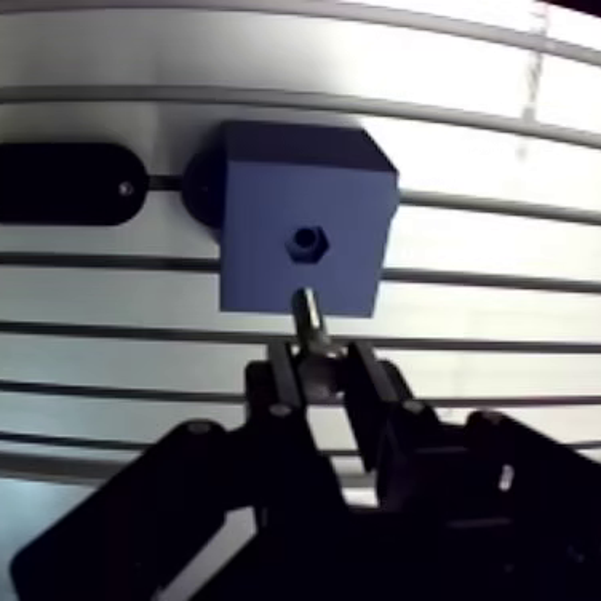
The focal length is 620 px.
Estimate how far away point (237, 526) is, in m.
0.471
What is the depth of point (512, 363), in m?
0.391
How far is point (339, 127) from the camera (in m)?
0.307
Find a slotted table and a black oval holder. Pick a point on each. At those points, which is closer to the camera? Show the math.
Slotted table: at (592, 272), depth ≈ 35.0 cm
Black oval holder: at (51, 181), depth ≈ 31.7 cm
Compare the depths: 31.7 < 35.0
Closer to the camera: black oval holder
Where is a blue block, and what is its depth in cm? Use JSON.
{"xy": [304, 216], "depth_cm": 26.4}
